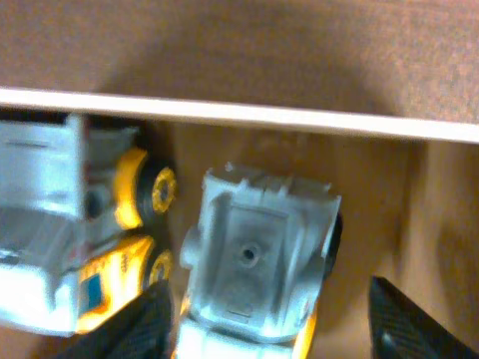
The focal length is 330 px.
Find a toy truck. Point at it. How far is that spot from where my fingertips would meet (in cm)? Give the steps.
Where the fingertips would meet: pixel (260, 297), depth ≈ 9.5 cm
Toy truck: pixel (57, 248), depth ≈ 11.4 cm
Ahead = object depth - fingertip depth = 11.4 - 9.5 = 1.9 cm
Right of the fingertips ≈ -7.2 cm
Down from the fingertips ≈ -1.0 cm
Straight-line distance = sqrt(ahead^2 + right^2 + down^2) = sqrt(1.9^2 + (-7.2)^2 + (-1.0)^2) = 7.5 cm
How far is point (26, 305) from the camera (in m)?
0.11
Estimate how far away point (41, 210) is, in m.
0.12
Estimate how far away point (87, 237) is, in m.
0.12
